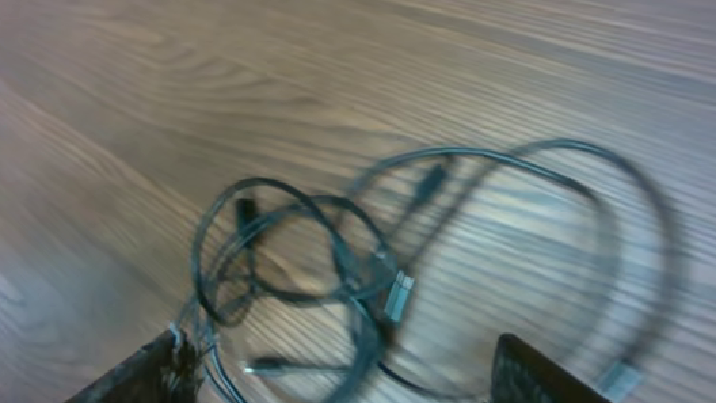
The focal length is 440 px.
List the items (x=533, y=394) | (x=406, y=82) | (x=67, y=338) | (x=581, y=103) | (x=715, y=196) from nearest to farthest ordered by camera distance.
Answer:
1. (x=533, y=394)
2. (x=715, y=196)
3. (x=581, y=103)
4. (x=406, y=82)
5. (x=67, y=338)

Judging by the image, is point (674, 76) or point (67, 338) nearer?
point (674, 76)

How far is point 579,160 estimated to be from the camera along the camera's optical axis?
269mm

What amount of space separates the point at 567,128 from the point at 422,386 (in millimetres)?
185

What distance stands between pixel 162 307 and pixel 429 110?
0.858 ft

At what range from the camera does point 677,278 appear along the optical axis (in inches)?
9.52

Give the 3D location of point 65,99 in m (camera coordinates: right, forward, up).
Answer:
(-0.302, 0.443, 0.105)

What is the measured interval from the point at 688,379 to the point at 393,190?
0.193 metres

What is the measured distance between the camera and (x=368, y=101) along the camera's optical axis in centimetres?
32.5

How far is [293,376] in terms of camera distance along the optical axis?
1.006 ft

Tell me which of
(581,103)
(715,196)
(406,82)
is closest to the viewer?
(715,196)

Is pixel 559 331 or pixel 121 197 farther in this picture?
pixel 121 197

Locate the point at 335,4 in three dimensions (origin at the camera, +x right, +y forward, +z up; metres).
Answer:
(-0.018, 0.350, 0.159)

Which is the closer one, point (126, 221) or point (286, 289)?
point (286, 289)

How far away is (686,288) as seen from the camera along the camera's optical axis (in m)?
0.240

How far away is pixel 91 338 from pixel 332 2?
0.350 m

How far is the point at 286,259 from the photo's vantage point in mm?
325

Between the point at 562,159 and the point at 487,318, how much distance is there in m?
0.108

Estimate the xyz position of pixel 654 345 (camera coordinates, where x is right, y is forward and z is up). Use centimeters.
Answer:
(16.0, 24.0, -7.8)

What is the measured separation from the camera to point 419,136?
12.06 inches

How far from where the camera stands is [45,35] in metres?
0.475

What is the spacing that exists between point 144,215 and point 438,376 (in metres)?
0.276

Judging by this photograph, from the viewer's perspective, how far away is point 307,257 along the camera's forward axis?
319mm
